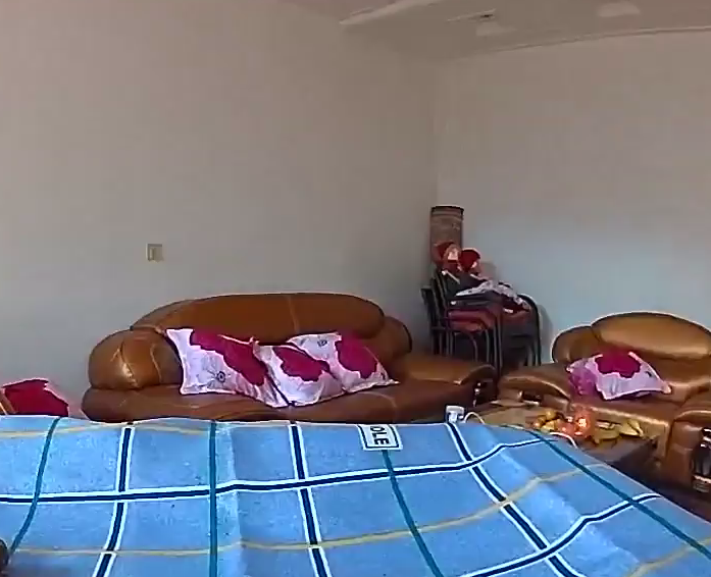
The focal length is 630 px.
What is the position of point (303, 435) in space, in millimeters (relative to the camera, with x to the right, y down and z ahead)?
(-47, 134, 561)

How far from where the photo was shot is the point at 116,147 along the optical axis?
2940 millimetres

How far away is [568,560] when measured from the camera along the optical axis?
373 mm

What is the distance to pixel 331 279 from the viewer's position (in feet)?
13.212

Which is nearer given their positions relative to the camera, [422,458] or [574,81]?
[422,458]

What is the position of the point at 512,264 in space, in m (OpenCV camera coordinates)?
(1.161, -0.209, 4.537)

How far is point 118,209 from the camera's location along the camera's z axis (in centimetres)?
294.5

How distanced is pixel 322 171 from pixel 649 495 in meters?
3.739

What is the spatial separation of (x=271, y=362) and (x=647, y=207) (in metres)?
2.792

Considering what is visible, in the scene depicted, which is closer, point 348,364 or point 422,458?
point 422,458

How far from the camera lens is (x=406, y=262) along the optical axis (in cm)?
464.9

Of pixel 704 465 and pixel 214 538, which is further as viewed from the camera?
pixel 704 465

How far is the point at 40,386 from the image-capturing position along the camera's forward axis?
6.796 ft

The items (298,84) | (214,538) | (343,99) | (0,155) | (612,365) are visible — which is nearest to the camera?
(214,538)

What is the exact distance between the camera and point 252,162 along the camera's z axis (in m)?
3.596

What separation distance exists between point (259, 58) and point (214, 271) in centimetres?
138.6

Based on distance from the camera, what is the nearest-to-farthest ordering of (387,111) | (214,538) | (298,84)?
(214,538), (298,84), (387,111)

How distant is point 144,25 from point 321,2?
1.344 metres

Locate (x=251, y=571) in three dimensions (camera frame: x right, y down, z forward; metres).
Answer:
(-0.065, 0.188, 0.385)

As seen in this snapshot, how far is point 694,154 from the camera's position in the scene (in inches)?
146.42

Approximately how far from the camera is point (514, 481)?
1.599ft

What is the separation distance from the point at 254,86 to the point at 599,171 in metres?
2.362

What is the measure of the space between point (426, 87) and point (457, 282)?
1738 mm
